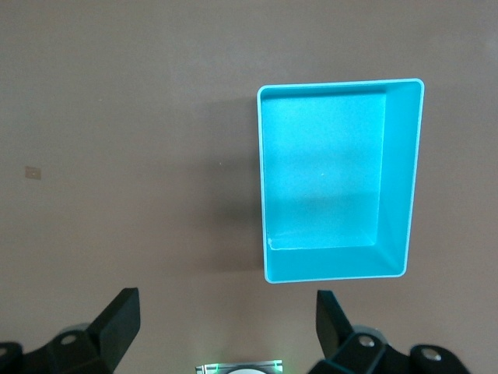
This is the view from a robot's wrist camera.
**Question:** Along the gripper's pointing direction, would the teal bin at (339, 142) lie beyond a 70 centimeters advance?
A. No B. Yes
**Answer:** A

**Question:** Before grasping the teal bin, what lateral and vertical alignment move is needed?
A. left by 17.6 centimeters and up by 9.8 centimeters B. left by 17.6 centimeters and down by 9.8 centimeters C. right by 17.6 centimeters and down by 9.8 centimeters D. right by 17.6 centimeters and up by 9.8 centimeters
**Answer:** D

